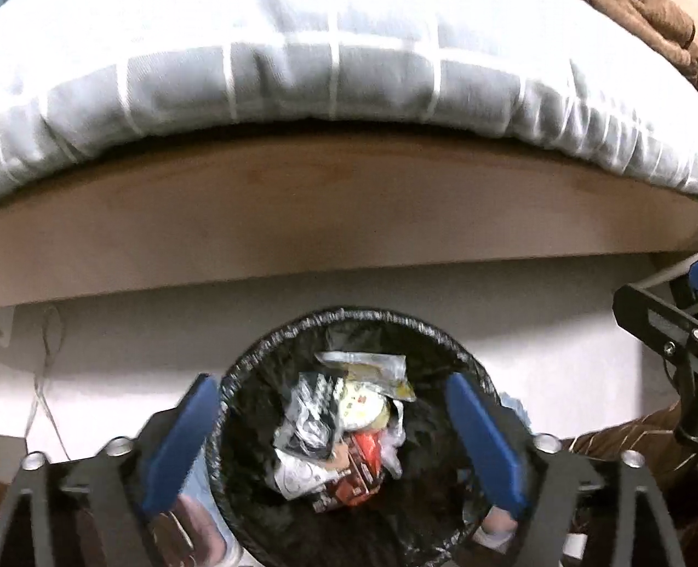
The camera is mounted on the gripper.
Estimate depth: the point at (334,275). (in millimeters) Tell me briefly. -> From where the picture was taken, the point at (334,275) is about 606 mm away.
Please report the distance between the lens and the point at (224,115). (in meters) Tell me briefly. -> The point at (224,115) sits 0.136 m from the camera.
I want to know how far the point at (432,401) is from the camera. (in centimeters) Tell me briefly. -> The point at (432,401) appears at a camera distance of 37.7 cm.
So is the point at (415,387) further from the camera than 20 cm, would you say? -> Yes.
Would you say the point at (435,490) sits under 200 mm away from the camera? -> No.
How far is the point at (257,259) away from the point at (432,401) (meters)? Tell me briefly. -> The point at (257,259) and the point at (432,401) sit about 0.256 m from each other.
